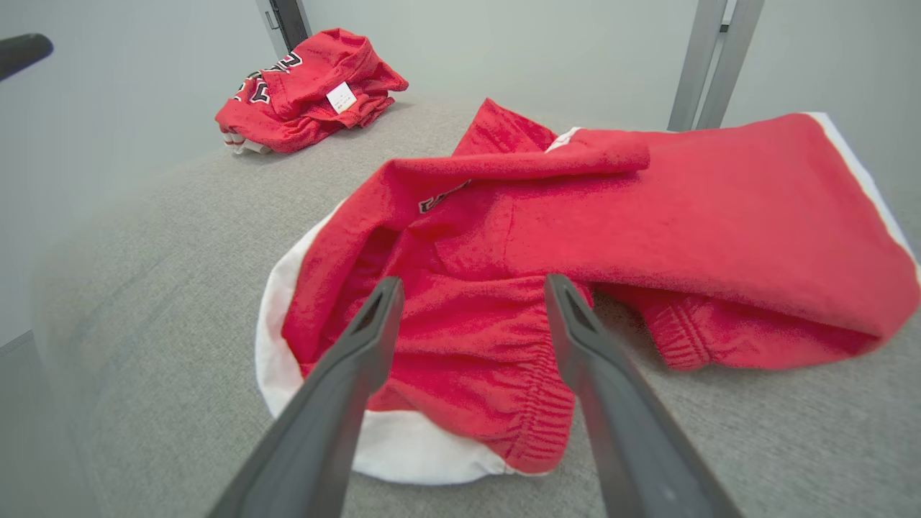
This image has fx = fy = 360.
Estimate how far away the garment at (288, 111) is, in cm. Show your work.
Actual size ≈ 18.8 cm
Edges: (233, 147), (377, 56)
Apparent size = √((377 - 233)² + (147 - 56)²) = 170 px
Distance from the camera = focal length × actual size / apparent size = 360 × 18.8 / 170 = 39.8 cm
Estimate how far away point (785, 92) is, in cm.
47.4
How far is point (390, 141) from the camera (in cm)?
35.9
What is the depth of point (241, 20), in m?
0.716
